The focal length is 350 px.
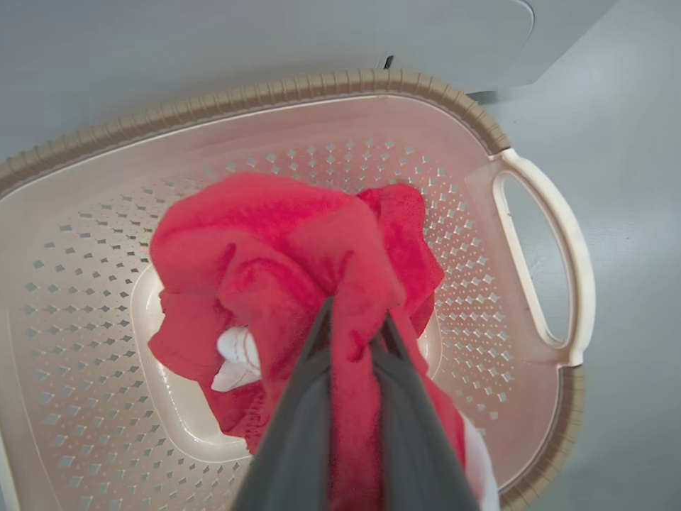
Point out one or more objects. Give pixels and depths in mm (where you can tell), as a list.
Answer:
- basket (334, 81): 154 mm
- clothes (262, 240)

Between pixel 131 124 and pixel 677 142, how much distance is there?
0.51m

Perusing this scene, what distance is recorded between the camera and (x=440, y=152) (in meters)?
0.17

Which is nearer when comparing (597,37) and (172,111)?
(172,111)

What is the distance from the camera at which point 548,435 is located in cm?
15.1

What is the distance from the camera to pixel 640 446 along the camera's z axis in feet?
0.96

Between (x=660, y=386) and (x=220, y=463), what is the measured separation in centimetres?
39.6

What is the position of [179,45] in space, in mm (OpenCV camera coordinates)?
(-75, -98, 160)

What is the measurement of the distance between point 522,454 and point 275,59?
23.8 centimetres

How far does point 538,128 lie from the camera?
33.0cm

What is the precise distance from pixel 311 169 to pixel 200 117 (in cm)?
6.5

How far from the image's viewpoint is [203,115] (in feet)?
0.53

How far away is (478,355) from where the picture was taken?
198 millimetres

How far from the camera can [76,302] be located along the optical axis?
0.748 feet

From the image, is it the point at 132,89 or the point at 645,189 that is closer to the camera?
the point at 132,89

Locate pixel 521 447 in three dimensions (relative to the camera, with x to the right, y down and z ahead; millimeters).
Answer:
(87, 93, 160)

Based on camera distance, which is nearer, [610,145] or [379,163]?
[379,163]

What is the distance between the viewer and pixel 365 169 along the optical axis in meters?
0.20
